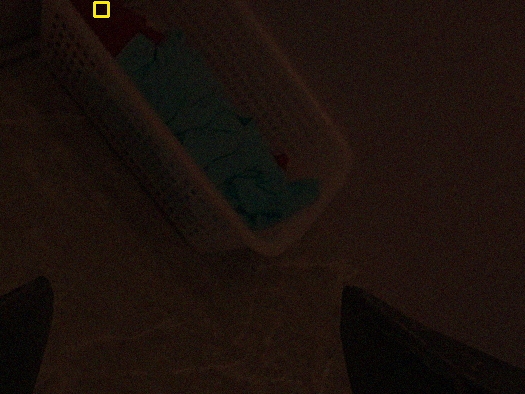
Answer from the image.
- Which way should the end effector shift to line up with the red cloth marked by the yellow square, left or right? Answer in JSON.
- {"answer": "left"}
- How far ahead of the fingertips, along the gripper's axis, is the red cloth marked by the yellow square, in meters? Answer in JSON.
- {"answer_m": 0.399}
